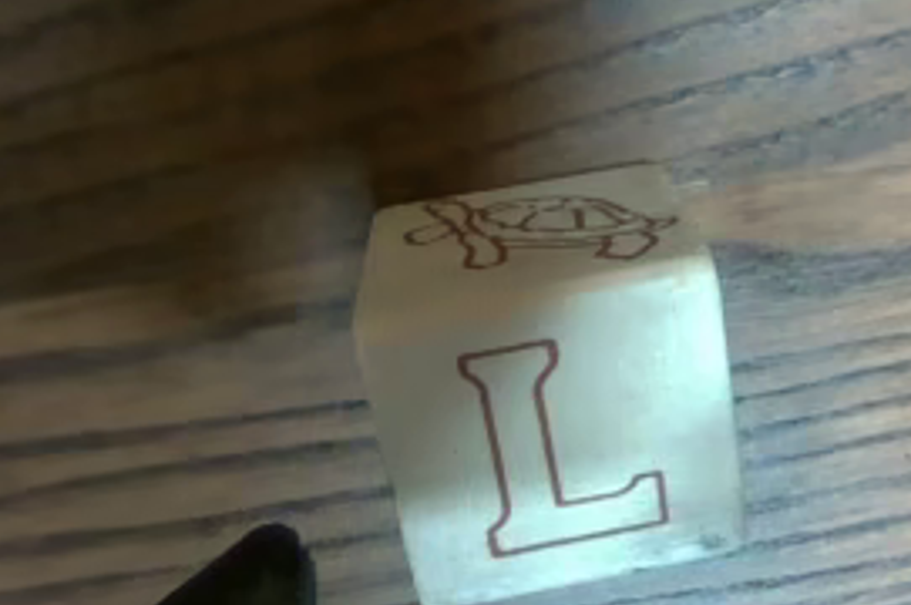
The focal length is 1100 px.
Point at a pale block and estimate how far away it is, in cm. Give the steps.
Pixel: (549, 418)
Edge pixels: (374, 416), (728, 352)
Size in the image = √((728 − 374)² + (416 − 352)²) = 360 px
Physical size ≈ 3.0 cm
Depth = focal length × physical size ÷ size in the image = 1100 × 3.0 ÷ 360 = 9.2 cm
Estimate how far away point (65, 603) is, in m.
0.125
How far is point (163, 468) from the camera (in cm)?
12.1
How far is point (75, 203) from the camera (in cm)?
11.1
